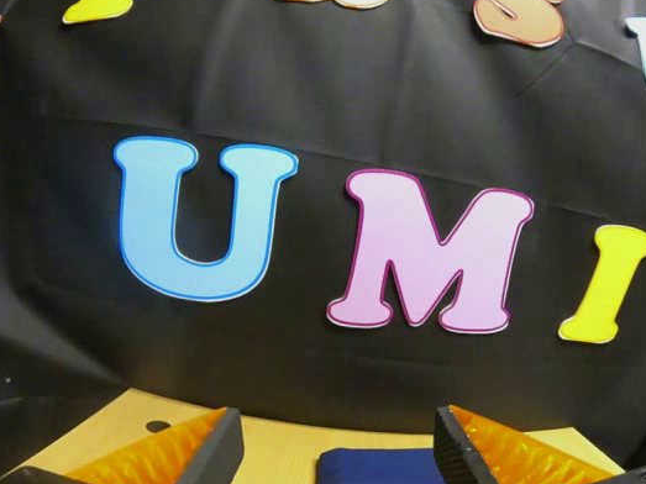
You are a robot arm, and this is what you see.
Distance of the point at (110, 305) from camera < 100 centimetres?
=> yes
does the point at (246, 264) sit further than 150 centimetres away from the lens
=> no
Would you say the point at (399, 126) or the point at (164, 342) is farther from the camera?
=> the point at (164, 342)
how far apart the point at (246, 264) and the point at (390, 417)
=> around 42.2 centimetres
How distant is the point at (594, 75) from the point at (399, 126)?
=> around 40.1 centimetres
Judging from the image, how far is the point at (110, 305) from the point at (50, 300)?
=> around 15.0 centimetres
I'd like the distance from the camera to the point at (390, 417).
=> around 67.2 centimetres
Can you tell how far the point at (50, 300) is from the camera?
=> around 63.3 centimetres
